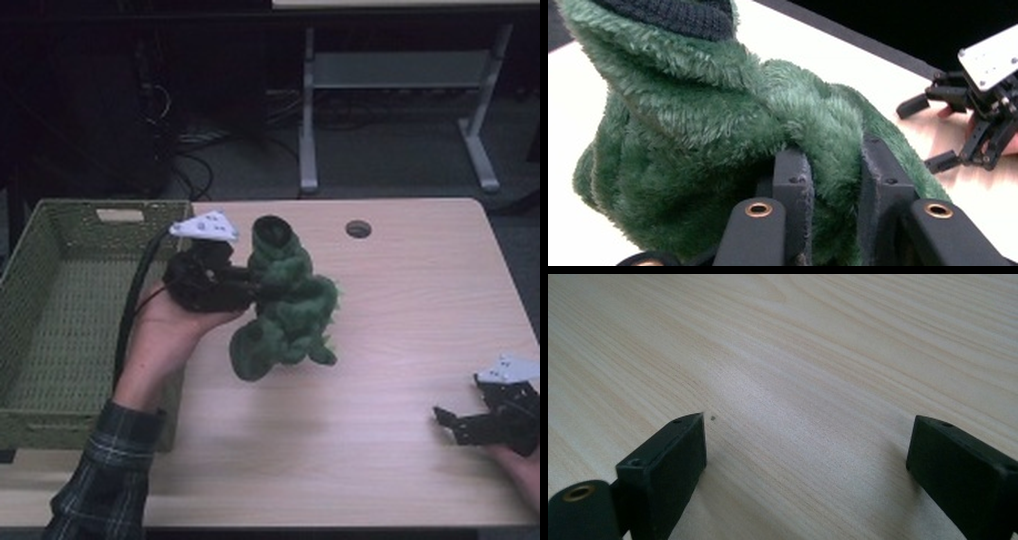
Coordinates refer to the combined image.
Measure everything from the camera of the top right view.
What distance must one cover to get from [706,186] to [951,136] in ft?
1.311

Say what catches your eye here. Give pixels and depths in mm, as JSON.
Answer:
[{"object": "garment", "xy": [706, 116], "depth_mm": 83}]

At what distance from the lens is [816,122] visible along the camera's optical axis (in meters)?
0.094

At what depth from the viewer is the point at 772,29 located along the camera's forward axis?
0.514 metres

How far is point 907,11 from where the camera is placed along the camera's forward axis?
104.1 cm

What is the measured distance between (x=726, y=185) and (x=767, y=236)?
0.127 feet

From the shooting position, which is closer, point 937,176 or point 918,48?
point 937,176

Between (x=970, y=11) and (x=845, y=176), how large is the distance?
40.63 inches

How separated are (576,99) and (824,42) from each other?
0.341 meters

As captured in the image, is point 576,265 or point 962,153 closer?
point 576,265

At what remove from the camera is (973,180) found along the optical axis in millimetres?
371

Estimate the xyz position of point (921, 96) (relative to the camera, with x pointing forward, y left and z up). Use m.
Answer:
(0.401, -0.173, 0.045)

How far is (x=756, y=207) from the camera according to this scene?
0.231 ft

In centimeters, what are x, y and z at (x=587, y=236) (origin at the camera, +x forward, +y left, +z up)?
(28.0, 16.3, -8.7)

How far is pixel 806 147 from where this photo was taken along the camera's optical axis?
0.305 feet

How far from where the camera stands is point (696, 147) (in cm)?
8.4

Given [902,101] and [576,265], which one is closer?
[576,265]

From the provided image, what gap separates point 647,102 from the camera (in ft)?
0.260
